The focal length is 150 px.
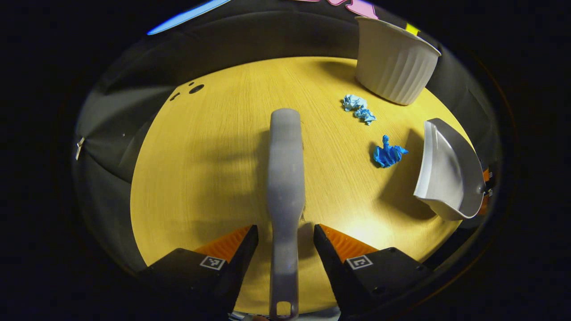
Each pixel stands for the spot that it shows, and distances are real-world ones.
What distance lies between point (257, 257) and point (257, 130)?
20.3cm

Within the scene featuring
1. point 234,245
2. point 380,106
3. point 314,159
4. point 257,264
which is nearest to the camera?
point 234,245

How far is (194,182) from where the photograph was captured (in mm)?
179

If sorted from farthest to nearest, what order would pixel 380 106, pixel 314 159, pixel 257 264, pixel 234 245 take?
pixel 380 106, pixel 314 159, pixel 257 264, pixel 234 245

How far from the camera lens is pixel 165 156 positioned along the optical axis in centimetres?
20.3

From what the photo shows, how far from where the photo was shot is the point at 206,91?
0.968 feet

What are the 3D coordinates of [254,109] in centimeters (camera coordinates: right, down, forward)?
(-5.6, -11.5, 24.6)

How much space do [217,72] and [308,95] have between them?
13.97 inches

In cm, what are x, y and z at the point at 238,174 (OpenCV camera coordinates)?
(-6.1, 1.7, 18.2)

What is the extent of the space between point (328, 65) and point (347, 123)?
0.300m

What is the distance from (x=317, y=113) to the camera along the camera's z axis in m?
0.233

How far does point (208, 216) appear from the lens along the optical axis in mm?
155

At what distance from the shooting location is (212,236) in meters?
0.142

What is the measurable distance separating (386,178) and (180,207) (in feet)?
0.996

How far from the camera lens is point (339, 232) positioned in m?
0.114

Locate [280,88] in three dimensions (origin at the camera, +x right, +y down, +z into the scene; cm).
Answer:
(-0.9, -19.1, 27.9)

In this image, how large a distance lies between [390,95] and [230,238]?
1.336 ft

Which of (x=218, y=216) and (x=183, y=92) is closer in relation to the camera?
(x=218, y=216)

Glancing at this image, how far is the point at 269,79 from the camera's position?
0.987 feet

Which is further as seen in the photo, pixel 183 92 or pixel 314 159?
pixel 183 92

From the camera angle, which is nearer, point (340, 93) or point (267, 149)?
point (267, 149)

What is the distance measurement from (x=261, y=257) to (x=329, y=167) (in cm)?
15.4

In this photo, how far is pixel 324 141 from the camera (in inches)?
7.90
